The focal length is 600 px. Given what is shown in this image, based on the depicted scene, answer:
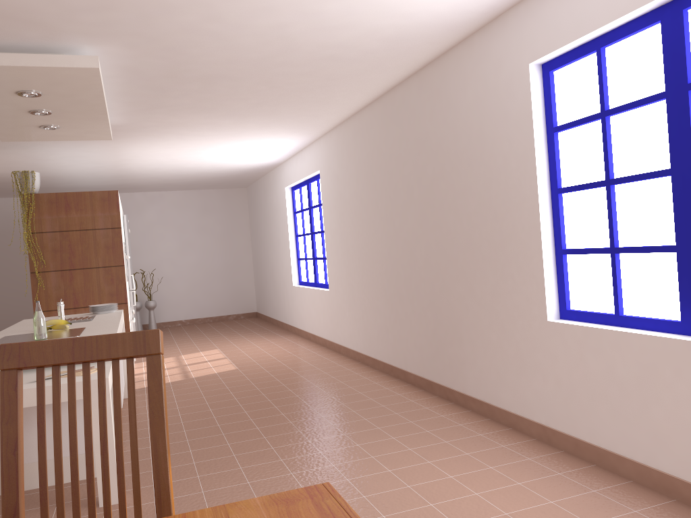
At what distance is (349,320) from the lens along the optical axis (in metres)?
6.50

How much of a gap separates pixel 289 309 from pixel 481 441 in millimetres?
5772

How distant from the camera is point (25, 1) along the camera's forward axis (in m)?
2.85

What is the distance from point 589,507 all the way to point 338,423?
6.23 ft

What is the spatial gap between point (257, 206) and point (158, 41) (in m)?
7.20

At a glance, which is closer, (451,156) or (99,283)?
(451,156)

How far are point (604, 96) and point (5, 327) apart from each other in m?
10.3

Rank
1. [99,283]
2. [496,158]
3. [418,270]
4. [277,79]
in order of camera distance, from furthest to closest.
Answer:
[99,283], [418,270], [277,79], [496,158]

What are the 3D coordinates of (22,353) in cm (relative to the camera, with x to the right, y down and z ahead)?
(-69, 20, 128)

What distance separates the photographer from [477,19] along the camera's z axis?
355cm

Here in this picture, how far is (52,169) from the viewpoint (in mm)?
7669

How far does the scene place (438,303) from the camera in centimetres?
454

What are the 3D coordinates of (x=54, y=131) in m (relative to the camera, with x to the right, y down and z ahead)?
(-2.43, -1.06, 4.99)

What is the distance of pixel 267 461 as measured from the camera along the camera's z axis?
11.4 ft

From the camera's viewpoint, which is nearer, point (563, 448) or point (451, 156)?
point (563, 448)

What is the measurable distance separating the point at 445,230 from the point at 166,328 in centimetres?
777

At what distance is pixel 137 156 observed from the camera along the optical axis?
283 inches

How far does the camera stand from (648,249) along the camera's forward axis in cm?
275

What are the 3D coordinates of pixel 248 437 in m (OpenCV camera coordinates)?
(-0.64, 1.18, 3.97)

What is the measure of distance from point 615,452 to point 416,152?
2620 millimetres

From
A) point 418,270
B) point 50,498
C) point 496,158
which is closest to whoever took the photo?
point 50,498

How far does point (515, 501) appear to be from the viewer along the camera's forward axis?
8.89 feet

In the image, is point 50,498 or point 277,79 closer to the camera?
point 50,498
